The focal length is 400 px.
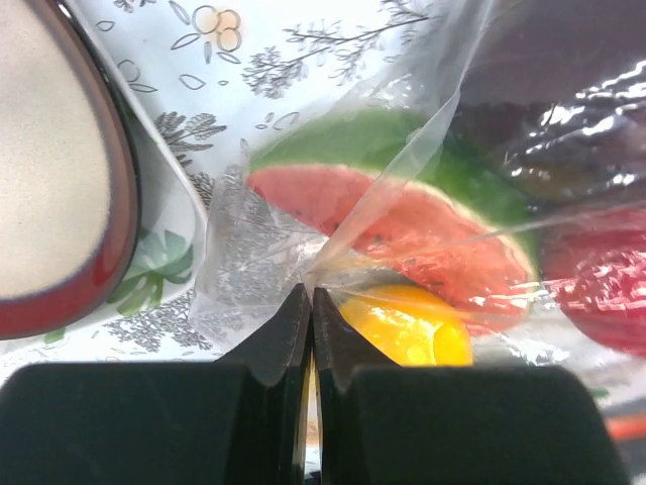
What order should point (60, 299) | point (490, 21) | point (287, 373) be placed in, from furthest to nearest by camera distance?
point (60, 299) > point (490, 21) > point (287, 373)

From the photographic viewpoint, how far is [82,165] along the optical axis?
15.5 centimetres

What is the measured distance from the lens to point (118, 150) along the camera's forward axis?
0.140 metres

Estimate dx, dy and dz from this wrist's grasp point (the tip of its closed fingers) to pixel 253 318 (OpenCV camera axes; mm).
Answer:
(-33, 23, 73)

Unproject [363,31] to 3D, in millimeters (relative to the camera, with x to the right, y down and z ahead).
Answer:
(18, -77, 141)

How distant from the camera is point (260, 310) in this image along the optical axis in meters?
0.219

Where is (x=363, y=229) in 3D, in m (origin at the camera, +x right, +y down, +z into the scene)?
(0.018, -0.006, 0.148)

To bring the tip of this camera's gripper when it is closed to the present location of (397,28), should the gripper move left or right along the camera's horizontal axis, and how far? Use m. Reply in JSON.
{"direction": "right", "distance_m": 0.031}

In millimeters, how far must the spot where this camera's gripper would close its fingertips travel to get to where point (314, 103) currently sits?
74

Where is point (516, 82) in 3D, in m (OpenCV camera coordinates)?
(0.065, -0.053, 0.126)

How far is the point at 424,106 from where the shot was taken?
0.143 metres

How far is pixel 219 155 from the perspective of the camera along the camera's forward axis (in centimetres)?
16.8

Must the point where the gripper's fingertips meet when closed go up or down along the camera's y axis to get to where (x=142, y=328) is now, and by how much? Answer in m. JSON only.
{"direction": "down", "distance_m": 0.030}

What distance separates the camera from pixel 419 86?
0.470 ft

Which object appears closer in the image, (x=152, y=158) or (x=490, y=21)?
(x=490, y=21)

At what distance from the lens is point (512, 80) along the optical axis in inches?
4.99

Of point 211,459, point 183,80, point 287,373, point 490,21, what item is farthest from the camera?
point 183,80

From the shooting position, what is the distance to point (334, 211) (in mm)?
148

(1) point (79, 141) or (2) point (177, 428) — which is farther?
(1) point (79, 141)

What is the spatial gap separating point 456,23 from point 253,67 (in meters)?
0.075

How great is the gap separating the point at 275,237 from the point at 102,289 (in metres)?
0.081

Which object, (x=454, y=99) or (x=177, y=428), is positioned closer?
(x=177, y=428)

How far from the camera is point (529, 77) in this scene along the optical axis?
0.125 meters

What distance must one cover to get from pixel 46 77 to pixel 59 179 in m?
0.040

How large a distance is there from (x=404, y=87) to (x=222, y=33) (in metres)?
0.069

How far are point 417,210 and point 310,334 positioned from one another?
6.5cm
